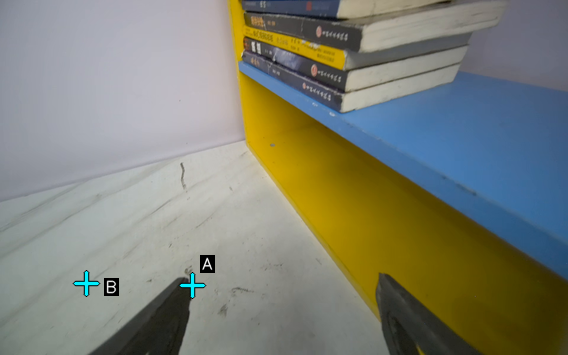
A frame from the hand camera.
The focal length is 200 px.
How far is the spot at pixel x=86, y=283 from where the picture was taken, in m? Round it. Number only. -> 0.20
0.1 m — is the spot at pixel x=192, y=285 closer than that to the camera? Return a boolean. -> False
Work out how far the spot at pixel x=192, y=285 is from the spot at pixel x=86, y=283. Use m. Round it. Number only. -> 0.11
